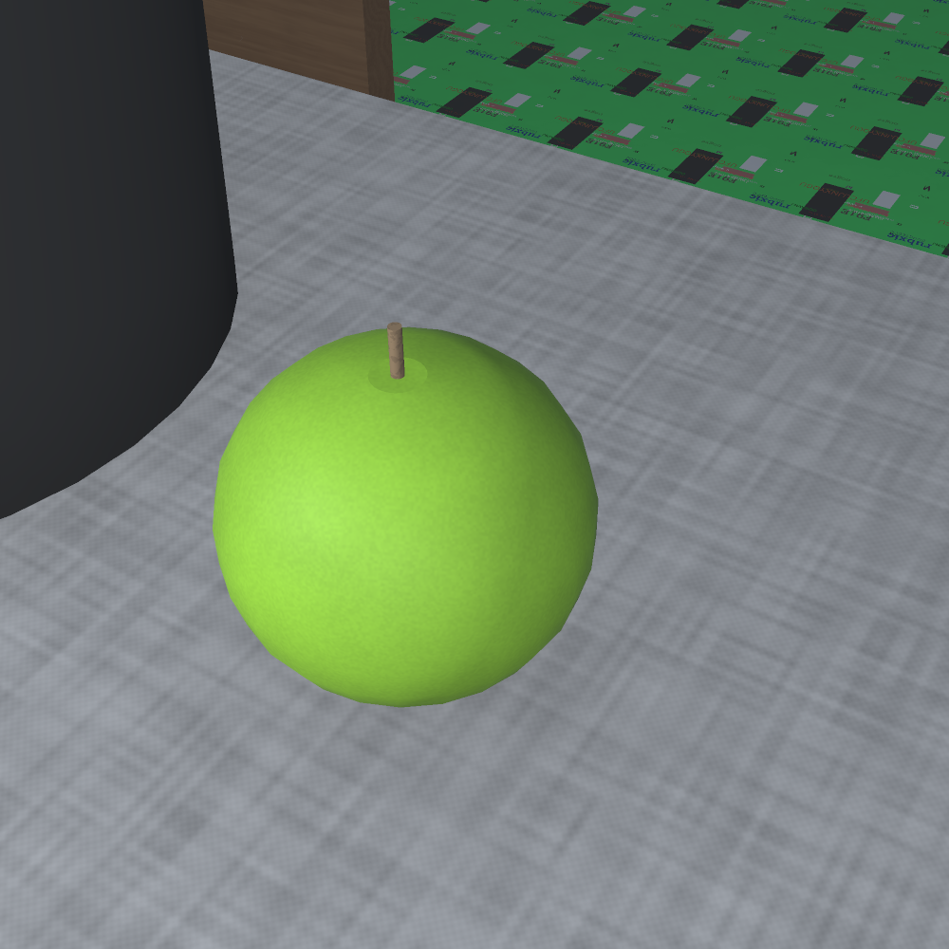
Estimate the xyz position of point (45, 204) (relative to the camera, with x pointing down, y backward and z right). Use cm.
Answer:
(-5.4, -27.3, -8.6)

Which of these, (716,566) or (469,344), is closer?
(469,344)

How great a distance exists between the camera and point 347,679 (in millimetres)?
236

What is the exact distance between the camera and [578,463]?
0.24 metres

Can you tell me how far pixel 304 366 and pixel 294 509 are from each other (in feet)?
0.10

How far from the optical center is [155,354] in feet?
1.05

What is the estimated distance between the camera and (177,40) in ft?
0.98

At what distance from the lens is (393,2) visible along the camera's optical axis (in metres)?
2.70

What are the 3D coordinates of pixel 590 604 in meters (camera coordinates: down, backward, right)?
(0.027, -0.284, 0.024)

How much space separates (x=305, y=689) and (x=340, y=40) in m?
1.15

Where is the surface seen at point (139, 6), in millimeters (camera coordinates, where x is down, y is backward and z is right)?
(-96, -278, -69)

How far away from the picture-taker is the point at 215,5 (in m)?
1.38

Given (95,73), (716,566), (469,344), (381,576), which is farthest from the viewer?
(716,566)

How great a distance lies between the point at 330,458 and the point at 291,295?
0.16m

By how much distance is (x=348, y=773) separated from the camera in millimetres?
252

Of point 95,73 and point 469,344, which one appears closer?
point 469,344

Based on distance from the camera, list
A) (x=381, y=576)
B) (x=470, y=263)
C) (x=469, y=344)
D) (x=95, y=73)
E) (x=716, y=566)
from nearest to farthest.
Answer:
(x=381, y=576) < (x=469, y=344) < (x=95, y=73) < (x=716, y=566) < (x=470, y=263)

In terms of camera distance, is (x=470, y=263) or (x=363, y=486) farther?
(x=470, y=263)

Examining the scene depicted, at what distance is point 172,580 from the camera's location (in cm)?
29.1

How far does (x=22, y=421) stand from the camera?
295 millimetres

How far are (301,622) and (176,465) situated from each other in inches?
4.00

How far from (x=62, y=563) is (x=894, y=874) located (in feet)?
0.59
